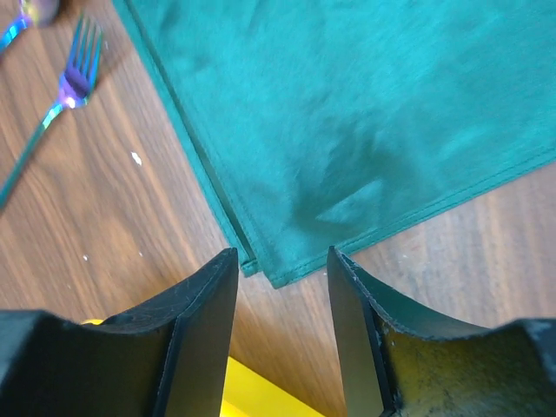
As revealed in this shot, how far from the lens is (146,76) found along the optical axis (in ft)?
0.714

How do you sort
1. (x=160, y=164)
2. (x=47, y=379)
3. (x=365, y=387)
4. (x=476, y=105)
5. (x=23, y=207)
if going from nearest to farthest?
(x=47, y=379), (x=365, y=387), (x=476, y=105), (x=160, y=164), (x=23, y=207)

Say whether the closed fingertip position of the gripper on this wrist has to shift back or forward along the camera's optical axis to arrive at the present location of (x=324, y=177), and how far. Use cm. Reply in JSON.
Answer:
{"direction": "forward", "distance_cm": 5.7}

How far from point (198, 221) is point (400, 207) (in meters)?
0.129

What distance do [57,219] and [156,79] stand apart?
0.130 metres

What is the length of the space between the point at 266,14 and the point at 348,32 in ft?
0.161

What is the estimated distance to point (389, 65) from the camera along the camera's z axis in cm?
18.8

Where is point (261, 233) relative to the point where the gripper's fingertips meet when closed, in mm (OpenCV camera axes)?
(-13, -6, 69)

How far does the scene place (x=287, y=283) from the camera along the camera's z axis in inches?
8.77

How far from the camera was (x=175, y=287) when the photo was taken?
97 mm

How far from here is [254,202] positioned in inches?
8.56

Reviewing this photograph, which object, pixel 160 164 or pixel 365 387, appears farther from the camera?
pixel 160 164

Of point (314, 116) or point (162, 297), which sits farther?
point (314, 116)

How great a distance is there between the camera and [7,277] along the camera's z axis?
27.1cm

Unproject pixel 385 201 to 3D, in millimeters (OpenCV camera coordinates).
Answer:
(59, -8, 202)

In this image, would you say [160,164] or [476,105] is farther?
[160,164]

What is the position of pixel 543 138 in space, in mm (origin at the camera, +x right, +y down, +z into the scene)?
(138, -40, 180)

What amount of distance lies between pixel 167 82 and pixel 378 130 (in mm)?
134

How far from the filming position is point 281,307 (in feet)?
0.752

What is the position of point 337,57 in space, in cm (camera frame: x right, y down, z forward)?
(3.0, -8.9, 19.3)

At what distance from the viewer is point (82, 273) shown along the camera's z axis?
0.256 m

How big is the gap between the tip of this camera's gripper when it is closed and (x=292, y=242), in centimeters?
6.7

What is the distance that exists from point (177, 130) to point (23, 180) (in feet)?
0.434

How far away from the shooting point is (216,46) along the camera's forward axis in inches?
8.06

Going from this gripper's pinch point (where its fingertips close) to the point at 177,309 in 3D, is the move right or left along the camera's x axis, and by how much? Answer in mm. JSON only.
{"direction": "left", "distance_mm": 24}

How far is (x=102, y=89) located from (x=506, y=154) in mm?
251

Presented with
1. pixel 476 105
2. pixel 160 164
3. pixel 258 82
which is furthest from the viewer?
pixel 160 164
